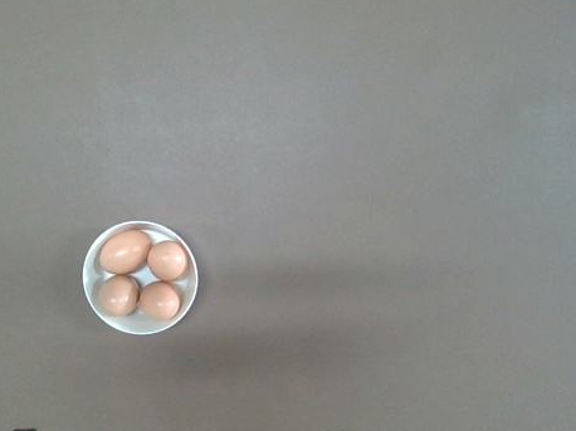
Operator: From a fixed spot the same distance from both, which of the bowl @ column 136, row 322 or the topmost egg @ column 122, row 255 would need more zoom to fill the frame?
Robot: The topmost egg
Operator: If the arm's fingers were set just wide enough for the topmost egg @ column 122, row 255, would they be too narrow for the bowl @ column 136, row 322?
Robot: Yes
